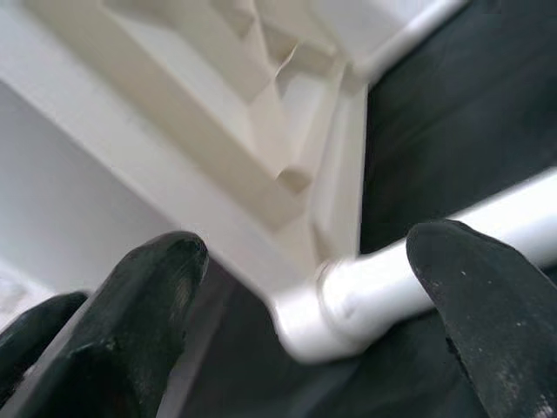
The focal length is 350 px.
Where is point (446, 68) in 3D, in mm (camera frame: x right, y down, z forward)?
(198, -159, 403)

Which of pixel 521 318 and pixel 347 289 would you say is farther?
pixel 347 289

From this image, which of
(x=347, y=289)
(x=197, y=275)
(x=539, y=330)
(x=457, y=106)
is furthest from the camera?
(x=457, y=106)

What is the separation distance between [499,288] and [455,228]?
0.91 inches

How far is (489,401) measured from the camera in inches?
2.59

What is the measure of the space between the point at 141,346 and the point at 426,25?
2.040 ft

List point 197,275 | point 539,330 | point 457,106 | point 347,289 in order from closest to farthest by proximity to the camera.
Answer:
point 539,330 → point 197,275 → point 347,289 → point 457,106

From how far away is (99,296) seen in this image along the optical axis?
6.5 centimetres

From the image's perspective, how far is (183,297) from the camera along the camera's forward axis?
0.082 metres

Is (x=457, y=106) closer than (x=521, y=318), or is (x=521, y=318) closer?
(x=521, y=318)

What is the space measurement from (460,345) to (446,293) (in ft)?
0.039

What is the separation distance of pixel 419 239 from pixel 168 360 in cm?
7.0

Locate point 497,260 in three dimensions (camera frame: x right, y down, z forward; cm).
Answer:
(4.5, 1.1, 7.0)

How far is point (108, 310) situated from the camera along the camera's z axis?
61mm

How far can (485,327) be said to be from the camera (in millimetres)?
68

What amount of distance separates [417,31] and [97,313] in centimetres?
62.1

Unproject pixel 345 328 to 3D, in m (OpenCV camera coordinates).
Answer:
(0.037, 0.066, 0.186)

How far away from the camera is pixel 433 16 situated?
53.2cm

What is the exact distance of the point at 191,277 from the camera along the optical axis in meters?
0.088

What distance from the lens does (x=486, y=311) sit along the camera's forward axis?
68 mm

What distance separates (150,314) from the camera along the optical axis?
0.219ft
